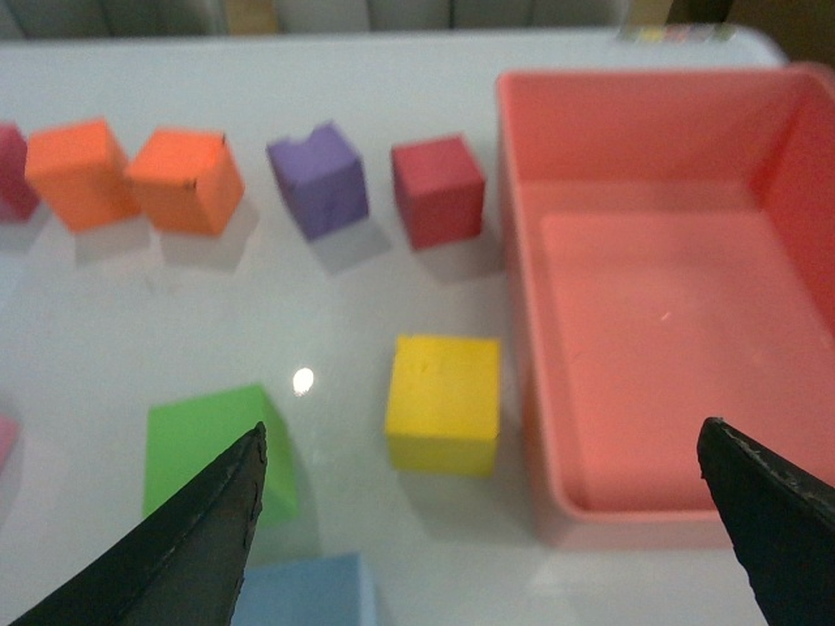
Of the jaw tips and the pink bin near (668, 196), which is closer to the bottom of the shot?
The jaw tips are closer to the bottom edge than the pink bin near (668, 196).
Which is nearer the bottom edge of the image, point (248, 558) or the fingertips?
Point (248, 558) is closer to the bottom edge than the fingertips.
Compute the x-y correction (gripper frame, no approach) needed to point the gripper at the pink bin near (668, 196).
The sideways and vertical offset from the gripper's axis to the pink bin near (668, 196) is 21 cm to the right and 6 cm down.
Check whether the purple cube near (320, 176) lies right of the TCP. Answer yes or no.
no
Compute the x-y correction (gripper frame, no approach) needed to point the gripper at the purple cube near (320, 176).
Move 8 cm to the left and 3 cm down.
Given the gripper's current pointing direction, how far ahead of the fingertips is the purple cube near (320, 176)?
32 cm forward.
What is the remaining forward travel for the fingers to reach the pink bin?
The pink bin is 37 cm ahead.
